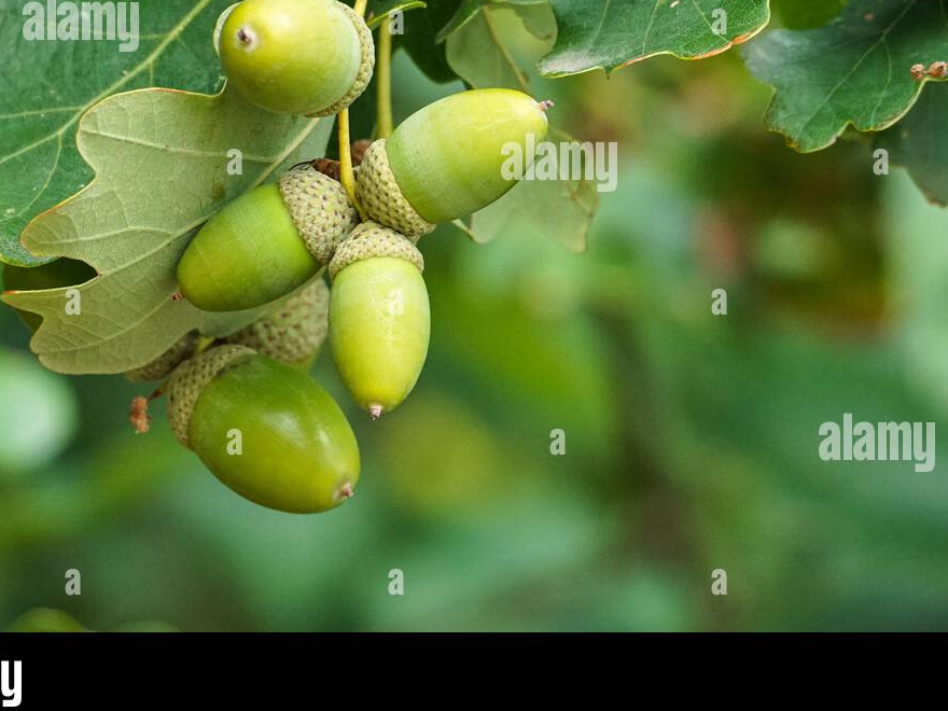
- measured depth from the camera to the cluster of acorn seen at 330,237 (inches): 10
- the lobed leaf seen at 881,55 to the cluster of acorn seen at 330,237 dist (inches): 3
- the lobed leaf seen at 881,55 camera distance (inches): 12
